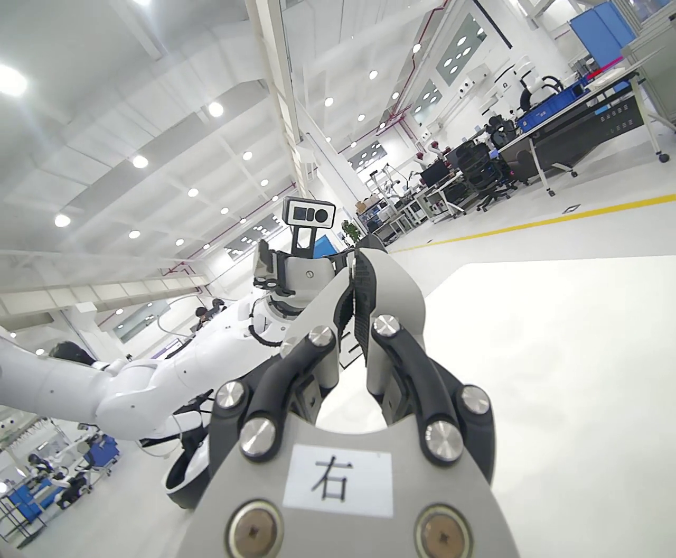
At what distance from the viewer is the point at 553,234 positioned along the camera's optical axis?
194.0cm

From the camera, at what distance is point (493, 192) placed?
4181mm

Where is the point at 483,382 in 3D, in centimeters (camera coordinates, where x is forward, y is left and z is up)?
(30.4, -18.3, -14.7)

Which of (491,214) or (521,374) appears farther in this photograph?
(491,214)

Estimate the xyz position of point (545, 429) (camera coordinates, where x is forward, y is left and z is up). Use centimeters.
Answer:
(20.8, -18.8, -14.8)

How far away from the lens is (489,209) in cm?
401.0

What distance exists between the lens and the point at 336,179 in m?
5.41

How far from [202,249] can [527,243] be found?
6526 millimetres

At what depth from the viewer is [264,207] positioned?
6436 millimetres

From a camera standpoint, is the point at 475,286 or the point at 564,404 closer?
the point at 564,404

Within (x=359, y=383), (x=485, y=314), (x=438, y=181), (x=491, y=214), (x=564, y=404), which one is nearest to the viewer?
(x=564, y=404)

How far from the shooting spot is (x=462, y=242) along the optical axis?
11.191 ft

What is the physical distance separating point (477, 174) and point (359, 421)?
15.598 feet

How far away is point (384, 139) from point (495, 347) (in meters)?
7.37

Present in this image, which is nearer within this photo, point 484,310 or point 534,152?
point 484,310

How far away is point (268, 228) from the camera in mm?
6339

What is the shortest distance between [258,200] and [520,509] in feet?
22.74

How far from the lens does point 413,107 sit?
6.49 metres

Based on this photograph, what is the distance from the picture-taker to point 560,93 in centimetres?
205.7

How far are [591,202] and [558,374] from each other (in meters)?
2.58

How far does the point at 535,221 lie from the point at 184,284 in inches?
272.69

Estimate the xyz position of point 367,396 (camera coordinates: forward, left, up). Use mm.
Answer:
(451, -57, -239)

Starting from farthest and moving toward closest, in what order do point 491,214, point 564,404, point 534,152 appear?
1. point 491,214
2. point 534,152
3. point 564,404
